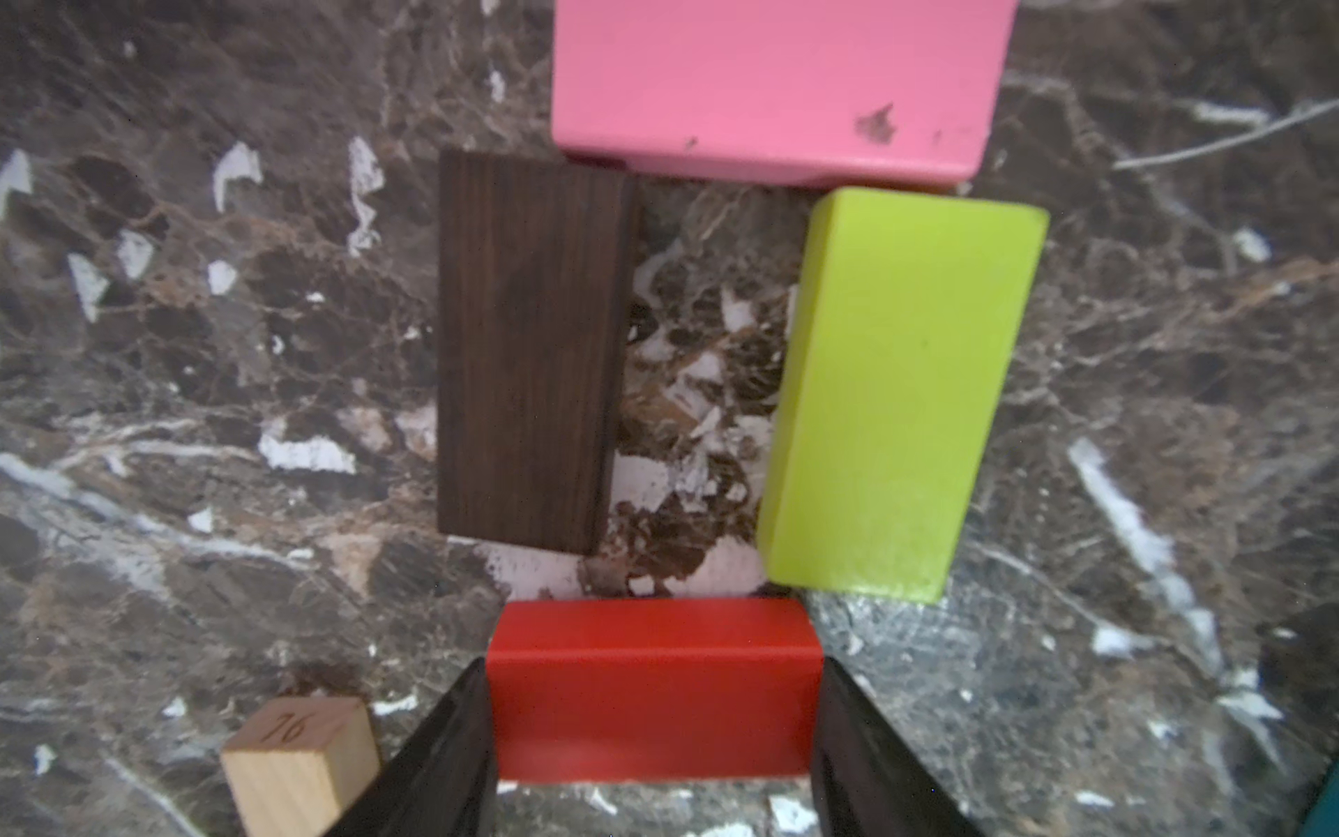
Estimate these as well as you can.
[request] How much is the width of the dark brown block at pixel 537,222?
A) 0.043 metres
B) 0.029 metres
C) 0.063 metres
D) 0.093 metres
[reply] B
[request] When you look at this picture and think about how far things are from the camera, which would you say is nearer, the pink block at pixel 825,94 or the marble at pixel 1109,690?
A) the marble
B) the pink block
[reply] B
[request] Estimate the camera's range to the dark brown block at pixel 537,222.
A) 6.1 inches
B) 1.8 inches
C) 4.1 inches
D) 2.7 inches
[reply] D
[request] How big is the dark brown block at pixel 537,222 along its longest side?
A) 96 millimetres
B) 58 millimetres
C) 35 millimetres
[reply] B
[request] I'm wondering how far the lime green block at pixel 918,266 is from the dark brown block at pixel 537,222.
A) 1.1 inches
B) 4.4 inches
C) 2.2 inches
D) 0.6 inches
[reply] C
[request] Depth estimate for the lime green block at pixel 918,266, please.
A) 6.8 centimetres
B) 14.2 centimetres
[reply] A
